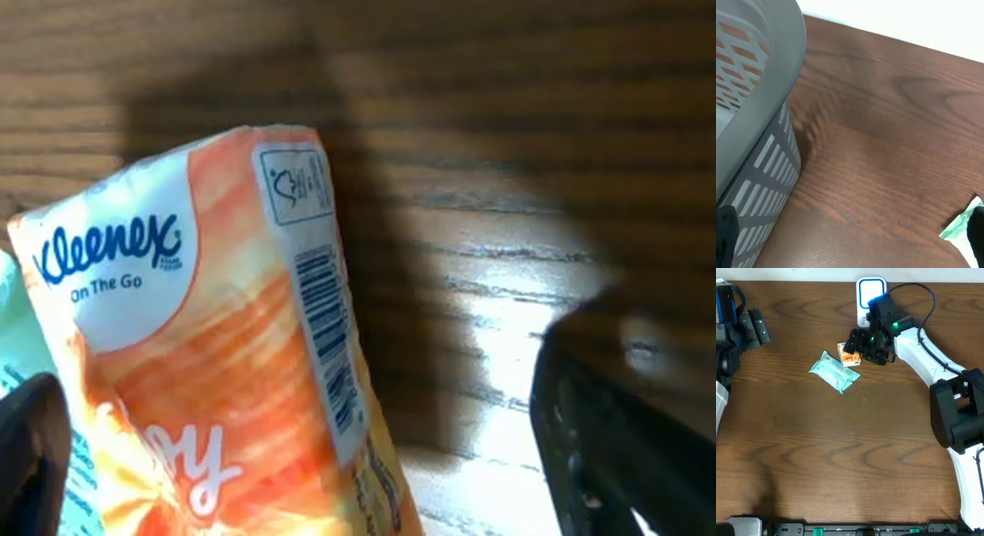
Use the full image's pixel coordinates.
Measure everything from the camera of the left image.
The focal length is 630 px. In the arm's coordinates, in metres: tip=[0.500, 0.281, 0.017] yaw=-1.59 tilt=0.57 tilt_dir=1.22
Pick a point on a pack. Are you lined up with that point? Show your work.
Pack: at (328, 479)
Going straight down, the gripper lands at: (283, 417)
Offset right in the picture ≈ 0.013 m
Offset up in the picture ≈ 0.000 m
Picture right, in the arm's axes = (cos(yaw), sin(yaw)) = (cos(-1.59), sin(-1.59)) = (-0.019, -1.000)
Picture up, in the arm's axes = (-sin(yaw), cos(yaw)) = (1.000, -0.019)
Move = offset right × picture right + offset up × picture up = 0.013 × (-0.019, -1.000) + 0.000 × (1.000, -0.019) = (0.000, -0.013) m
Target = tip + move = (0.500, 0.281) + (0.000, -0.013) = (0.500, 0.268) m
Distance to move = √(0.000² + (-0.013)²) = 0.013 m
Lined up (within 0.02 m)? 0.013 < 0.02, so yes
